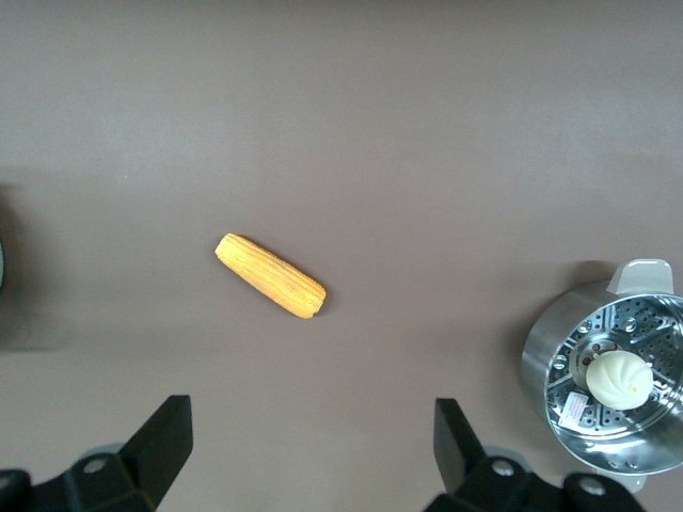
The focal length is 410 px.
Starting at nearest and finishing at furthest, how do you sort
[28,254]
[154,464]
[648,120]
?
[154,464]
[648,120]
[28,254]

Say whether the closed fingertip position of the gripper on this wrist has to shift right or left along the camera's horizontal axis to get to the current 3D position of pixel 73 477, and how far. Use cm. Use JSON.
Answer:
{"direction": "left", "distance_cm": 5.6}

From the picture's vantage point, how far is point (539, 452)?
608mm

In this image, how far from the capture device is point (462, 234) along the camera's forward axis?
55.5 centimetres

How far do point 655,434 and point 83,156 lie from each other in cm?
85.0

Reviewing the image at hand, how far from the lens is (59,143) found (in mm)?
546

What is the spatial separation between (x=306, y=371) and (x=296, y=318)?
0.081 m

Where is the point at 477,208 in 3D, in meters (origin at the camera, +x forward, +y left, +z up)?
(0.548, -0.177, 0.065)

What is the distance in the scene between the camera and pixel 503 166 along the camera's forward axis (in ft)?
1.766

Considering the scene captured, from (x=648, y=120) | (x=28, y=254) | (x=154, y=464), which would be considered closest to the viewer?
(x=154, y=464)

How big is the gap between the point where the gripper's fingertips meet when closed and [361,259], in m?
0.405

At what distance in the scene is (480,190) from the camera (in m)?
0.544

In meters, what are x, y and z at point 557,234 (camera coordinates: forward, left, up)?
(0.552, -0.287, 0.032)

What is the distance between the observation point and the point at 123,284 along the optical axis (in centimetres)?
57.8

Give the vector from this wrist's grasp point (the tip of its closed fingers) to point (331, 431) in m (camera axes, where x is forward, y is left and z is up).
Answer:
(0.445, 0.008, -0.198)

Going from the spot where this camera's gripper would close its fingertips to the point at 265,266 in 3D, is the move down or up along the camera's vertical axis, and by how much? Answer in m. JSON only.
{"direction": "up", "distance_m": 0.049}

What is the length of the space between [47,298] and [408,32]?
2.007ft

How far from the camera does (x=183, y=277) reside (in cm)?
57.4

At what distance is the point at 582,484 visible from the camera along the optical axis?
0.096 meters

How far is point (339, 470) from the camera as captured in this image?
620mm

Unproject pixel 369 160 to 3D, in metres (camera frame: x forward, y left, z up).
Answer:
(0.541, -0.033, 0.127)

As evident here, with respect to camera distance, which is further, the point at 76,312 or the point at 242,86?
the point at 76,312

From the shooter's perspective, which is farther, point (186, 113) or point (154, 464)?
point (186, 113)

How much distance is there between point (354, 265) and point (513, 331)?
0.242 m

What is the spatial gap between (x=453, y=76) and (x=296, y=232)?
0.284 meters

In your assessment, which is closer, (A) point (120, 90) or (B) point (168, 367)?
(A) point (120, 90)

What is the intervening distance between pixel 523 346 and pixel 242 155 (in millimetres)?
468
